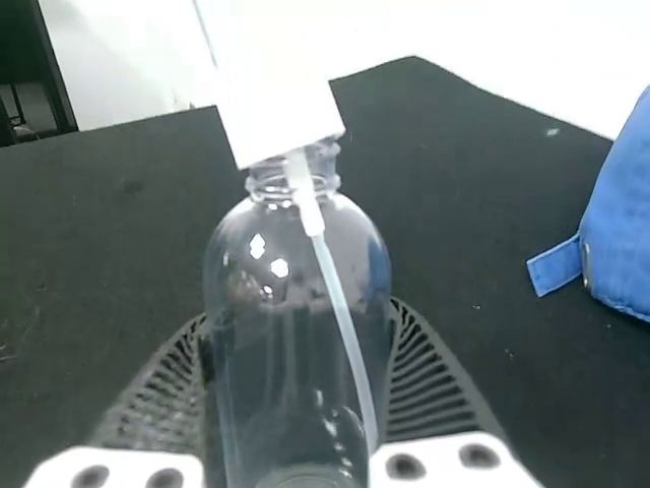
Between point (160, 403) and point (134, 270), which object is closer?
point (160, 403)

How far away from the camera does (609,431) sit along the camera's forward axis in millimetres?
152

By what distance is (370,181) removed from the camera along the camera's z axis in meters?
0.26

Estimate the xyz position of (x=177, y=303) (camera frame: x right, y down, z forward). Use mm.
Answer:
(-58, 26, 189)

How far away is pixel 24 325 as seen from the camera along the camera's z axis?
0.588 feet

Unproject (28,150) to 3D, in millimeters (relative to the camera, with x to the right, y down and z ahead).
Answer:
(-169, -52, 270)

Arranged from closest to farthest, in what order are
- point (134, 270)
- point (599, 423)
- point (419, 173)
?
1. point (599, 423)
2. point (134, 270)
3. point (419, 173)

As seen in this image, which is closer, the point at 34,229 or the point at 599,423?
the point at 599,423

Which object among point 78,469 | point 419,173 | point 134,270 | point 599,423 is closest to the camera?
point 78,469

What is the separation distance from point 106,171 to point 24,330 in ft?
0.35

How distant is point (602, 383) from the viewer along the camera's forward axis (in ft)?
0.54

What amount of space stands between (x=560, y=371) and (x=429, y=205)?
104mm

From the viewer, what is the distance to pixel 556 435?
15.1cm

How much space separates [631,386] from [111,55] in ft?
3.50

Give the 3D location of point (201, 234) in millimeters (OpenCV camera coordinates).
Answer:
(-56, -2, 220)

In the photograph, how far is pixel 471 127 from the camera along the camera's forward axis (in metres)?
0.31

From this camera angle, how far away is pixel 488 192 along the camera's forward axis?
25.7 cm

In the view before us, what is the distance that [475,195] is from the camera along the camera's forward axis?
25.5cm

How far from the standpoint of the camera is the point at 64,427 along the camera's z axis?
0.15m

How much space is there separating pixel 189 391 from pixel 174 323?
0.09 meters

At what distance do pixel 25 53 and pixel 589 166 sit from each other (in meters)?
1.06

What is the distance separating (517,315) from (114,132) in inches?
9.75

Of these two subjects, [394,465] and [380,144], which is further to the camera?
[380,144]
